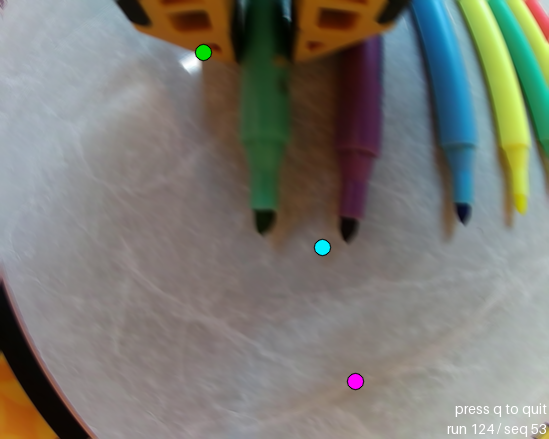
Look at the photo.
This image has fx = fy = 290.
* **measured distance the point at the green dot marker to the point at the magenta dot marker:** 12.7 centimeters
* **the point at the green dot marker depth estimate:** 7.8 centimeters
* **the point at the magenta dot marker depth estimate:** 9.0 centimeters
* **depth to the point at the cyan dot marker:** 9.1 centimeters
